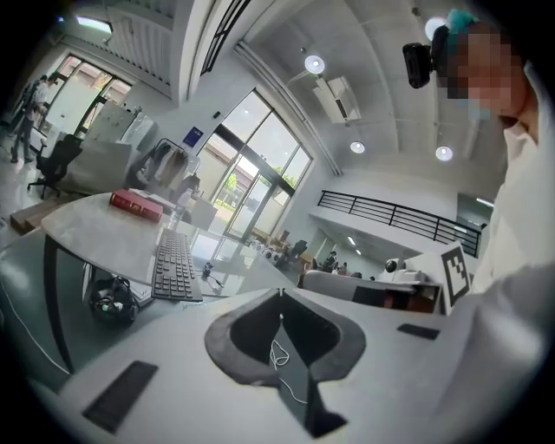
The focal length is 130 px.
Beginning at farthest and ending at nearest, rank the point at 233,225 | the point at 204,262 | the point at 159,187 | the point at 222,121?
1. the point at 233,225
2. the point at 222,121
3. the point at 159,187
4. the point at 204,262

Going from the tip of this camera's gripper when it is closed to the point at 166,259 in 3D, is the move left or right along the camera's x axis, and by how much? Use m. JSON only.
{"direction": "left", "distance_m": 0.364}

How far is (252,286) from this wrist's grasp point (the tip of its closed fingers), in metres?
0.506

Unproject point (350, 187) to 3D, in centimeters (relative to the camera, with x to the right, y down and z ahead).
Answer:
(299.7, -149.8, 501.6)

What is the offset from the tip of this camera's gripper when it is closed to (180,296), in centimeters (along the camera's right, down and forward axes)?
(-24.5, 12.3, 13.8)

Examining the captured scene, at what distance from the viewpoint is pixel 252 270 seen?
73.8 cm

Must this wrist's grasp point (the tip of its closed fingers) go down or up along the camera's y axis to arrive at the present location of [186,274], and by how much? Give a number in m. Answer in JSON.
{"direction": "down", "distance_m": 0.100}

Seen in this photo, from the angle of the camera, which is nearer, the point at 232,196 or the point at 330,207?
the point at 232,196

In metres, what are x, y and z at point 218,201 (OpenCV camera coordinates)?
(-1.768, -0.638, 3.619)

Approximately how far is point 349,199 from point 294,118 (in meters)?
3.721

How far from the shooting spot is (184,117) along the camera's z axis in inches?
84.09

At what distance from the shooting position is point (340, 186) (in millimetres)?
5355

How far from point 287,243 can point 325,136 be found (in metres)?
4.527

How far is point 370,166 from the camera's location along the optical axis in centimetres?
471.4

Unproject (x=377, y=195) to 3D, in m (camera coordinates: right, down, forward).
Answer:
(3.638, -1.032, 4.146)

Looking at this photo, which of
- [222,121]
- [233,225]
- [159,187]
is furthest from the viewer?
[233,225]

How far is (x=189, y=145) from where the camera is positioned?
8.043ft

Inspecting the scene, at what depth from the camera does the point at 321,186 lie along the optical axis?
224.52 inches

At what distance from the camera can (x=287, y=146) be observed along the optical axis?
4543 millimetres

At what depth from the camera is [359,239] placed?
4.977m

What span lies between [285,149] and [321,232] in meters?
4.323

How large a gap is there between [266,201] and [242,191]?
3.169 feet

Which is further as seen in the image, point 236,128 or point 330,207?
point 330,207

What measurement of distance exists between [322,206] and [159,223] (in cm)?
550.2

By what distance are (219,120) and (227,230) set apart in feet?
10.382

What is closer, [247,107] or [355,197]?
[247,107]

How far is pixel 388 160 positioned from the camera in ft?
13.827
